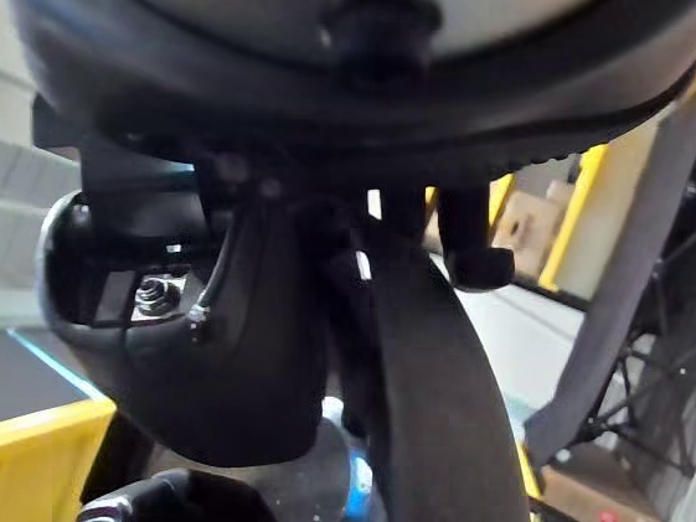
Seen from the camera, pixel 161,258 lies at a depth of 6.6 cm.
The distance from the camera to pixel 410,128 is 6.0 cm.
The distance between the lens and pixel 338,332 is 7.9 cm.
In camera coordinates, pixel 452,351 has a depth of 7.3 cm.
